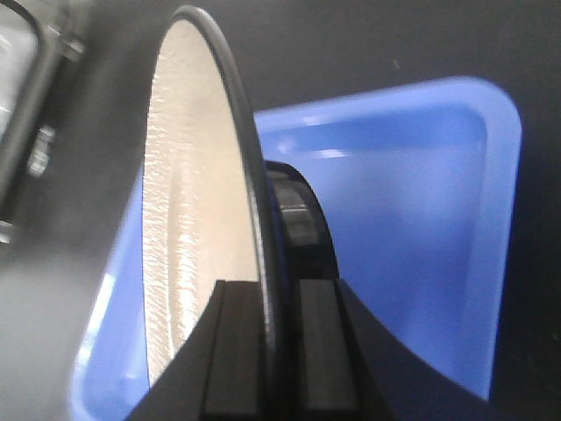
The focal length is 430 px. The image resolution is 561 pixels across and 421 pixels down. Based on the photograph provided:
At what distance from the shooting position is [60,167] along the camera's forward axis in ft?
2.191

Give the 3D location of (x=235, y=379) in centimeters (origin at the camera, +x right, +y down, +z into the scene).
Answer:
(-0.8, 3.2, 7.7)

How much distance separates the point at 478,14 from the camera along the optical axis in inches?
11.45

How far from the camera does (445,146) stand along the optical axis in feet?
0.862

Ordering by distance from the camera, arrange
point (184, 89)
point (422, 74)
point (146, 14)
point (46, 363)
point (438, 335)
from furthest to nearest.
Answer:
1. point (146, 14)
2. point (46, 363)
3. point (422, 74)
4. point (438, 335)
5. point (184, 89)

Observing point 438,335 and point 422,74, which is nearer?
point 438,335

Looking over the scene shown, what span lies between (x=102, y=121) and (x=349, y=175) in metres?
0.452

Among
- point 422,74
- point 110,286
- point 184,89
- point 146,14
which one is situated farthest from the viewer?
point 146,14

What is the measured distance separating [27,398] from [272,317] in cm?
53.4

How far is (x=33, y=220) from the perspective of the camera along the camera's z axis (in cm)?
66.4

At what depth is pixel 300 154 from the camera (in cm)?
34.5

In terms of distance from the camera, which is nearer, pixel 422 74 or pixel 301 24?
pixel 422 74

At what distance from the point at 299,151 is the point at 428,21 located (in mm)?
132

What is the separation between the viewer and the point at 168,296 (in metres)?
0.224

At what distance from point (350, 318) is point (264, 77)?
0.357 meters

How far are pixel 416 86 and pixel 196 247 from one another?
0.193 m

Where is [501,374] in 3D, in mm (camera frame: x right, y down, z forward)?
(106, 84, 208)

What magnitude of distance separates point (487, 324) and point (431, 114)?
120 millimetres

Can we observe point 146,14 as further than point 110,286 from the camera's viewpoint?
Yes

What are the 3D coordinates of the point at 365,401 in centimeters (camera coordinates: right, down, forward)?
(1.4, 3.4, 7.2)

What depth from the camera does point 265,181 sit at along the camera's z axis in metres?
0.109

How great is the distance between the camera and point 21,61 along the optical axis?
694mm

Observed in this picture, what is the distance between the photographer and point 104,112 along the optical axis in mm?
635
